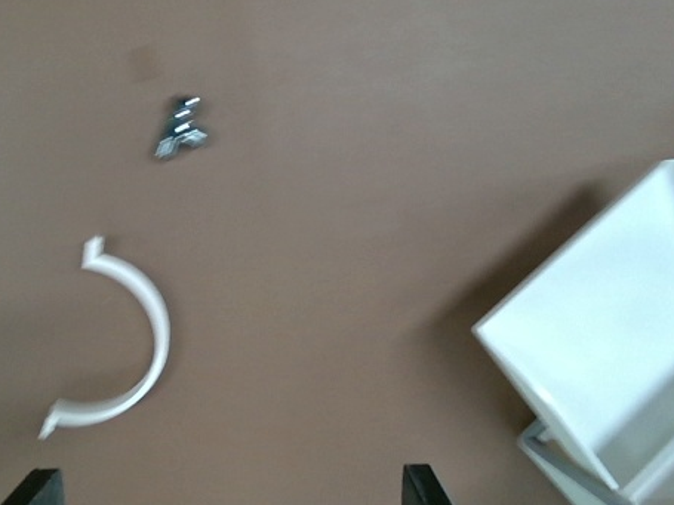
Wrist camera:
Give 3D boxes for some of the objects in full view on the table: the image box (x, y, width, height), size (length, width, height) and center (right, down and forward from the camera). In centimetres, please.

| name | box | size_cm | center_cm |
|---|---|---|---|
| white curved plastic handle | [39, 235, 131, 205] | [19.7, 10.0, 1.5] | [-21.2, 9.0, 53.4] |

